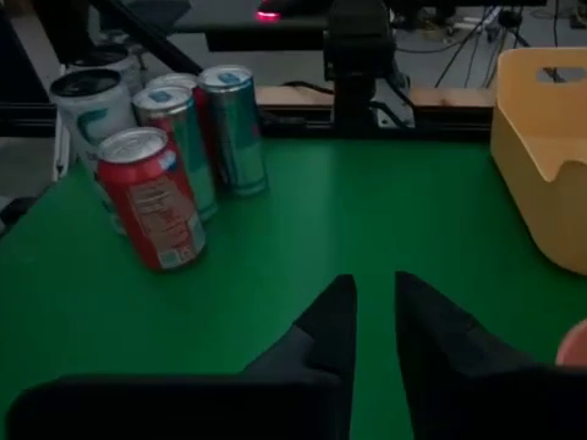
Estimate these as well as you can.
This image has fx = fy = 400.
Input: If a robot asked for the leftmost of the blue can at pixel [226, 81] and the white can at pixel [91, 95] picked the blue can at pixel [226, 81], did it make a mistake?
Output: yes
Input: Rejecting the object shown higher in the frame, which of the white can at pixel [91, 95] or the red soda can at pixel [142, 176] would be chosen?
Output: the red soda can
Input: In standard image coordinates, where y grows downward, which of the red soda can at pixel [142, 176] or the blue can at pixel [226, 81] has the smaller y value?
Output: the blue can
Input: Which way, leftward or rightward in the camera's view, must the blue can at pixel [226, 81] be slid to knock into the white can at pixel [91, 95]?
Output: leftward
